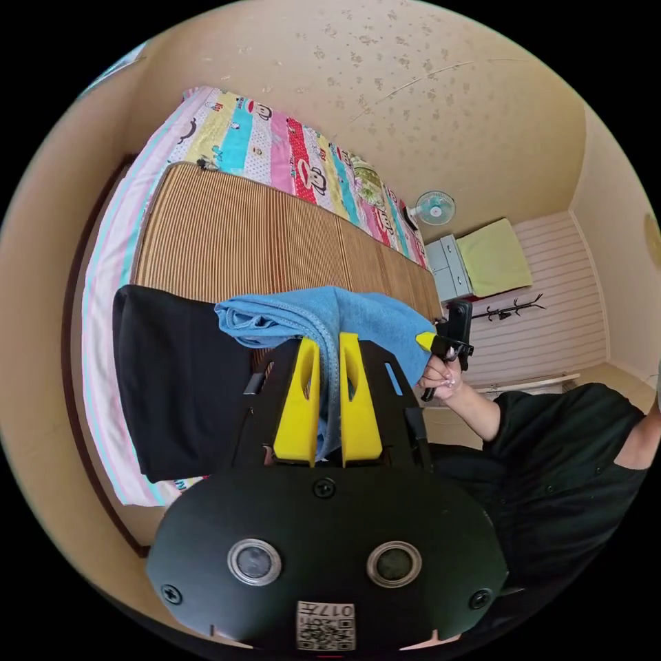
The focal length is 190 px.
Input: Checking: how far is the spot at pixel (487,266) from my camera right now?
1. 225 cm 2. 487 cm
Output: 1.
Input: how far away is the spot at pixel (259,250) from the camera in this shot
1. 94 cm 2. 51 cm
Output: 2.
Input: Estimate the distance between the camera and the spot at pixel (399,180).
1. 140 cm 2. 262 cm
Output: 1.
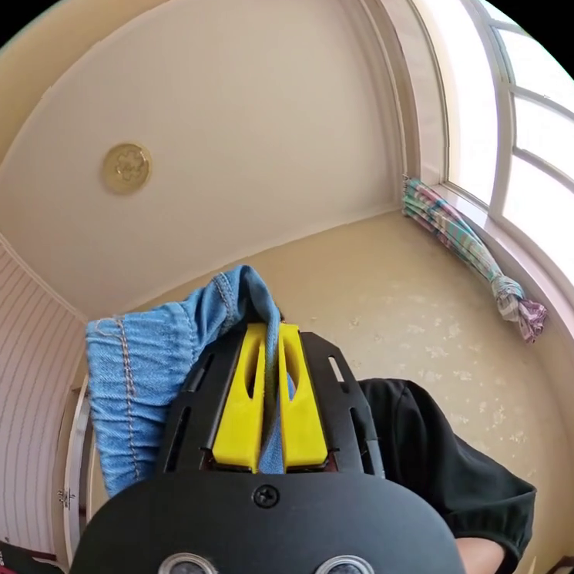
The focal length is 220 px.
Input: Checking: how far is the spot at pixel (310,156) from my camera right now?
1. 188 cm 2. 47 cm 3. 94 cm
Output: 1.
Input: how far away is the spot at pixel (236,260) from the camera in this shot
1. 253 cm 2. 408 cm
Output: 1.
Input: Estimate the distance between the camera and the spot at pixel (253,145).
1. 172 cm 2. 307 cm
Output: 1.
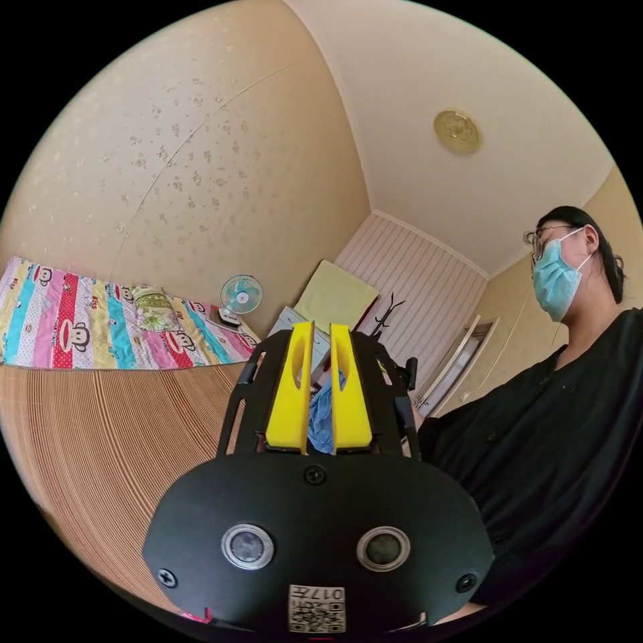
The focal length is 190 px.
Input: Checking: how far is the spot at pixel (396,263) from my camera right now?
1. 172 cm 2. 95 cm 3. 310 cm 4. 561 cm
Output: 3.
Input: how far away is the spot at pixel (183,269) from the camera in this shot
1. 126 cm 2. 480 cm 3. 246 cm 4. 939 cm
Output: 1.
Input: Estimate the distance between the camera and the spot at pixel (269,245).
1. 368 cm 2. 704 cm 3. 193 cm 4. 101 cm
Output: 3.
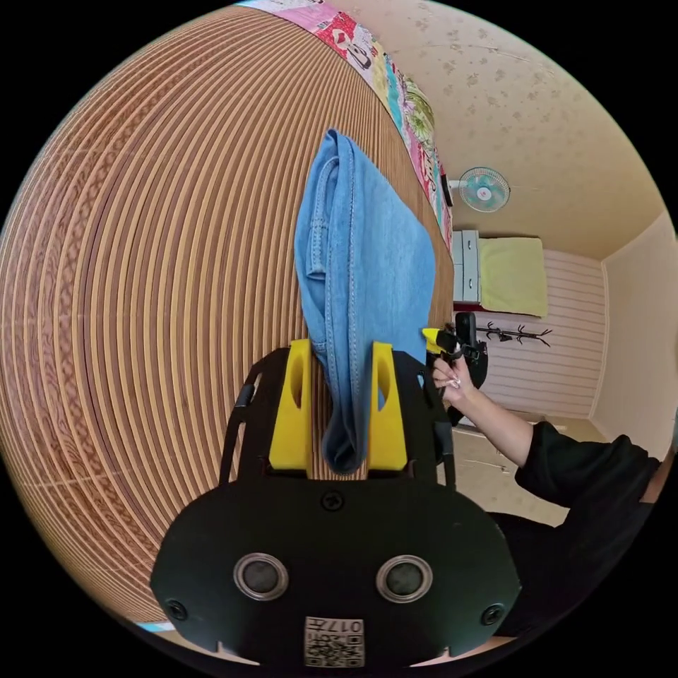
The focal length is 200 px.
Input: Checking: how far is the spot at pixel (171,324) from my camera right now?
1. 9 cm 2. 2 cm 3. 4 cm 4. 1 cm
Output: 1.
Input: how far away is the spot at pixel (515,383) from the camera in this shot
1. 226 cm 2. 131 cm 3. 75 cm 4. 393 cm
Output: 1.
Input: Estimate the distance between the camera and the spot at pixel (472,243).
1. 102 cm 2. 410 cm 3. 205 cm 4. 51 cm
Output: 3.
